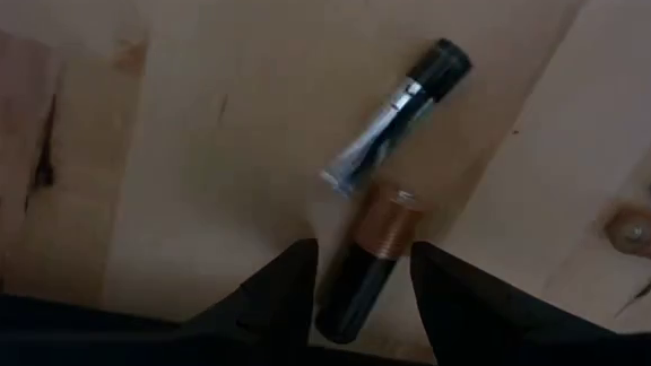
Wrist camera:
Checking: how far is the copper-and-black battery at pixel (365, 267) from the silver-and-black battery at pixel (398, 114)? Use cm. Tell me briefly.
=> Close to 4.4 centimeters.
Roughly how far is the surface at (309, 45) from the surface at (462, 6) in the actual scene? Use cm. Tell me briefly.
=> Roughly 3.7 centimeters.
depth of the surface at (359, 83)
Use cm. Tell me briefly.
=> That's 8.9 centimeters.
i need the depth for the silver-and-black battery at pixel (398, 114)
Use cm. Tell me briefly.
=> 9.1 centimeters from the camera.
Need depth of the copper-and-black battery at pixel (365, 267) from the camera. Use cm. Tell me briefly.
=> That's 10.5 centimeters.
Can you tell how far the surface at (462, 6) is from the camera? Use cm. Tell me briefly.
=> 8.5 centimeters.
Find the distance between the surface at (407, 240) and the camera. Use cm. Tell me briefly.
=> 10.6 centimeters from the camera.
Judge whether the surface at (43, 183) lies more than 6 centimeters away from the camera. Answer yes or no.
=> Yes
